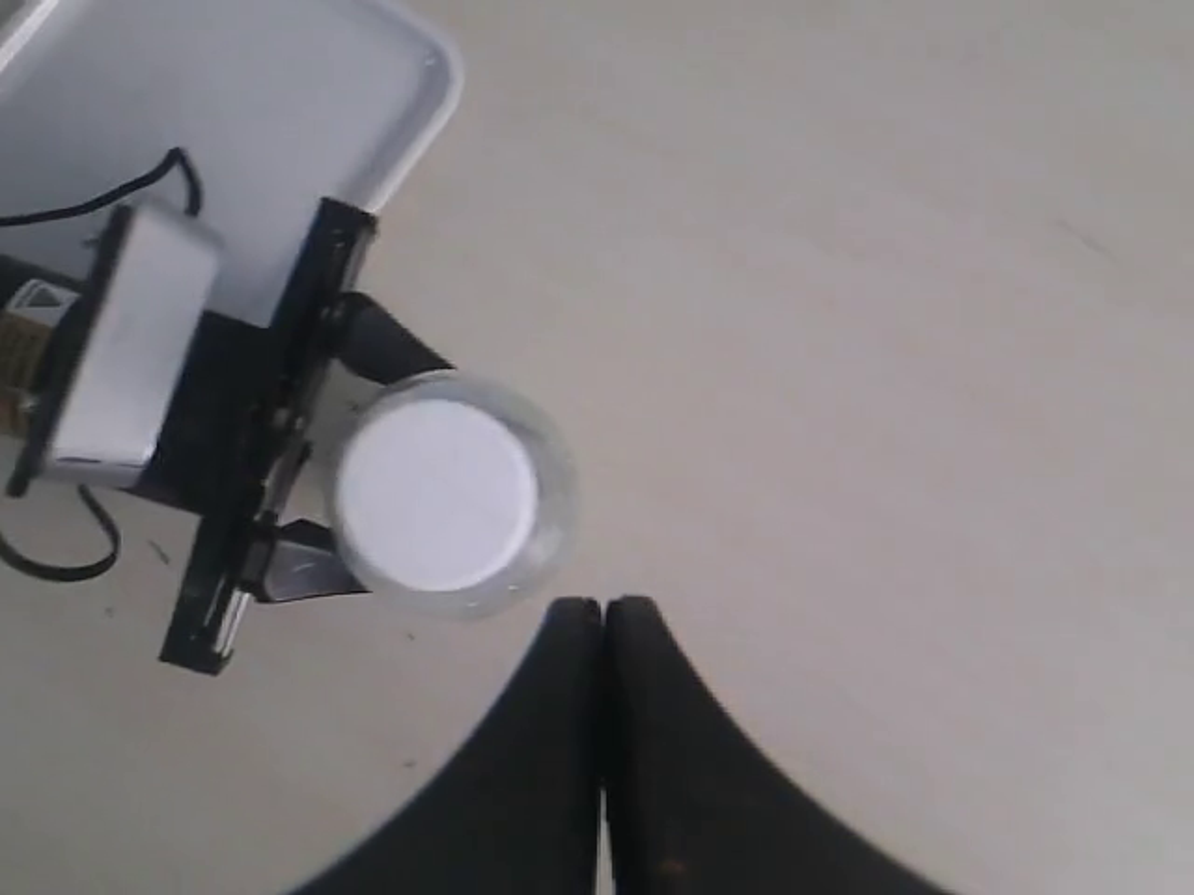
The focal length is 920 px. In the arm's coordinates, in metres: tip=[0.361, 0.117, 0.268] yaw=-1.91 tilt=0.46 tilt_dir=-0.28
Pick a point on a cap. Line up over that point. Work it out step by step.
Cap: at (439, 489)
Spot straight below the gripper: (603, 550)
Error right in the image: about -0.034 m
Error up in the image: about 0.024 m
Image right, in the arm's axes = (cos(yaw), sin(yaw)) = (cos(-1.91), sin(-1.91)) = (-0.333, -0.943)
Image up, in the arm's axes = (-sin(yaw), cos(yaw)) = (0.943, -0.333)
Move = error right * image right + error up * image up = -0.034 * (-0.333, -0.943) + 0.024 * (0.943, -0.333) = (0.034, 0.024) m
Target = tip + move = (0.361, 0.117) + (0.034, 0.024) = (0.395, 0.141) m
Length of the move = sqrt(0.034^2 + 0.024^2) = 0.042 m
Already lined up (within 0.02 m)? 0.042 >= 0.02, so no
